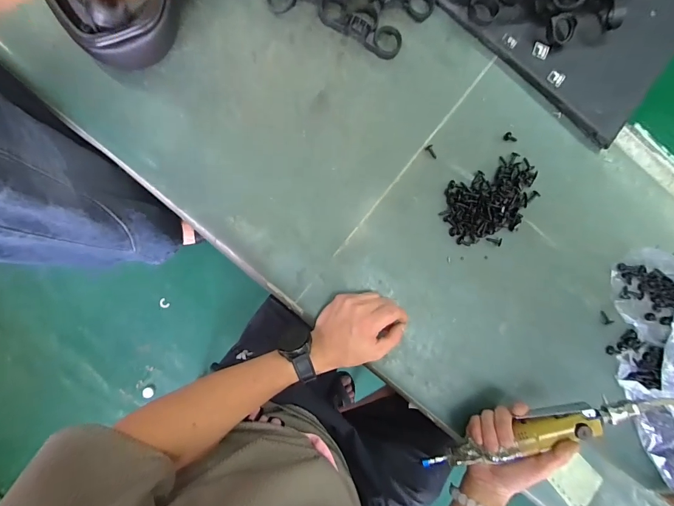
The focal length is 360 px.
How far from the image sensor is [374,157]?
51.2 centimetres

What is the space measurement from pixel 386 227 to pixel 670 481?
0.558m

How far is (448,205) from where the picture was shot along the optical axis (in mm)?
518

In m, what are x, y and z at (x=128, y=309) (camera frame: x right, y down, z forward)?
(-0.658, 0.179, 1.144)

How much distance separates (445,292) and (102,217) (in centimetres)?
54.6

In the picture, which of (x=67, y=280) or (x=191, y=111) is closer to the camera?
(x=191, y=111)

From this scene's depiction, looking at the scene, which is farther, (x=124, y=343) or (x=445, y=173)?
(x=124, y=343)

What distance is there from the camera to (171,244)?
0.817 meters

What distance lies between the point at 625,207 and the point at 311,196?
47.0 cm

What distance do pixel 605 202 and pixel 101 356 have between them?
4.314ft

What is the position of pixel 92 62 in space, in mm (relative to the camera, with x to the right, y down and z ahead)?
(-318, -248, 472)

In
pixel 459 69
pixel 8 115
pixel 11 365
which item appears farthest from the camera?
pixel 11 365

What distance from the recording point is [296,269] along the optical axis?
0.499m

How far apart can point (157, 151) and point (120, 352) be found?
898 millimetres

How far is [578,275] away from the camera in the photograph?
539 millimetres

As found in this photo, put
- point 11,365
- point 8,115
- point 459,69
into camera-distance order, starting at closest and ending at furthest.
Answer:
point 8,115, point 459,69, point 11,365

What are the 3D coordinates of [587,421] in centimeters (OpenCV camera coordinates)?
(30.8, 20.7, 44.6)

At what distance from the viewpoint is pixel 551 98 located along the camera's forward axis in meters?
0.536

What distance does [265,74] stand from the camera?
0.504 meters

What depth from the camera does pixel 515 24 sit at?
0.529 metres

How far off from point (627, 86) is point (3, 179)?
969mm

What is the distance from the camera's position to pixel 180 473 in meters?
0.421
